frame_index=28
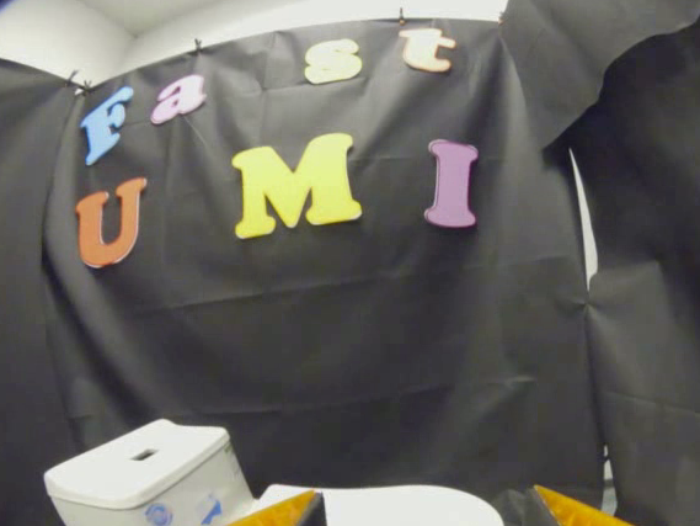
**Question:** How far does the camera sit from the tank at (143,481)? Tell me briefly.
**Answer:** Looks like 42.8 centimeters.

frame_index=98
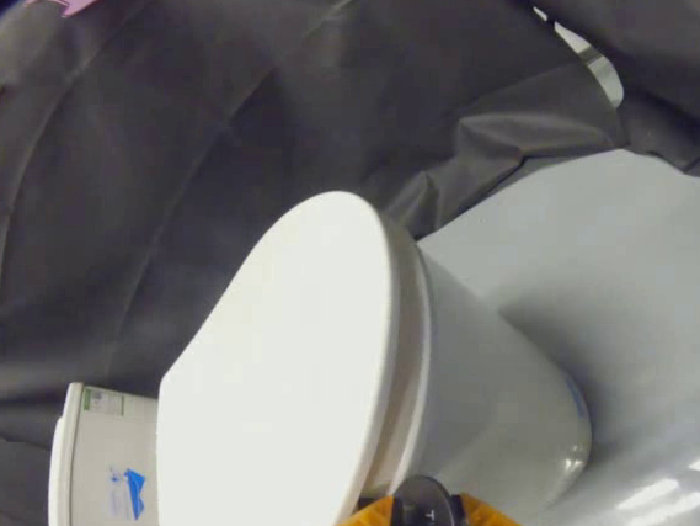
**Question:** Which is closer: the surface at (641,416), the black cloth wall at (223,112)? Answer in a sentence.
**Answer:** The surface at (641,416) sits closer.

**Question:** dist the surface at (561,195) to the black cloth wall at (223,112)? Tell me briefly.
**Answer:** Approximately 72.7 centimeters.

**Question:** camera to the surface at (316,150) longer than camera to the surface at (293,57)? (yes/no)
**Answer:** yes

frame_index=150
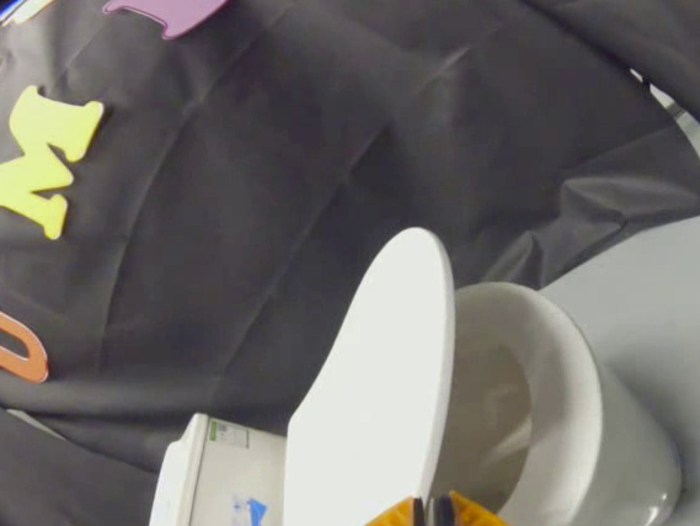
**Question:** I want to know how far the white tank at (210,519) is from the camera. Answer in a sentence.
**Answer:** It's 40.2 centimeters away.

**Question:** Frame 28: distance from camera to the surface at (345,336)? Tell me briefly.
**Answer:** Approximately 114.9 centimeters.

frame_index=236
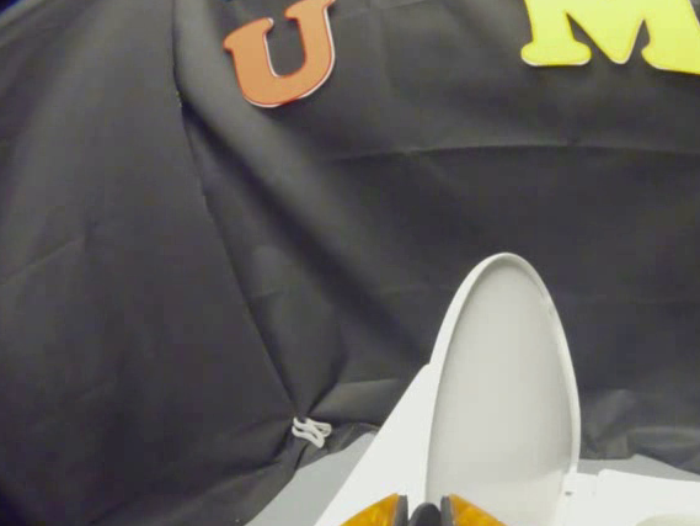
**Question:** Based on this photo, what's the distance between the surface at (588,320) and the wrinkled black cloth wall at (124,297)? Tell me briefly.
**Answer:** Straight line: 113.5 centimeters.

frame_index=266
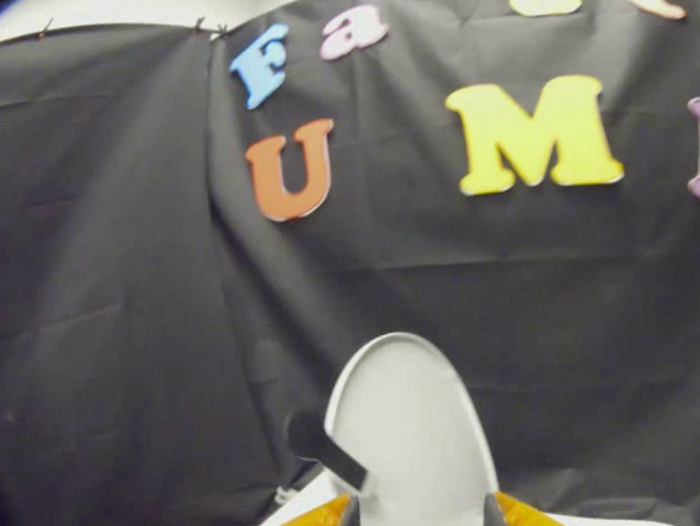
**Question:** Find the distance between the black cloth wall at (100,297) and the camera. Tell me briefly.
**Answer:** 101.3 centimeters from the camera.

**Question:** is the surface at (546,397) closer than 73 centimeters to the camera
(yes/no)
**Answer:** no

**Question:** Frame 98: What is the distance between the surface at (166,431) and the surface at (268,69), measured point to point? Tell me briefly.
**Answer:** approx 79.3 centimeters

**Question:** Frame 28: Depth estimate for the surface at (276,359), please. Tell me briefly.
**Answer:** 115.5 centimeters, roughly.

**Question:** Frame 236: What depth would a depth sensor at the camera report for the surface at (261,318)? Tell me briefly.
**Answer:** 113.2 centimeters.

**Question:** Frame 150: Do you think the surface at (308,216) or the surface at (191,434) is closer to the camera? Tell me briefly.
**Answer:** The surface at (191,434), by the look of it.

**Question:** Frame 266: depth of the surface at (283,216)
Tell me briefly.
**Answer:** Depth: 122.8 centimeters.

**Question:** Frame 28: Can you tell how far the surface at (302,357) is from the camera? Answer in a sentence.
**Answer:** The depth is 114.9 centimeters.

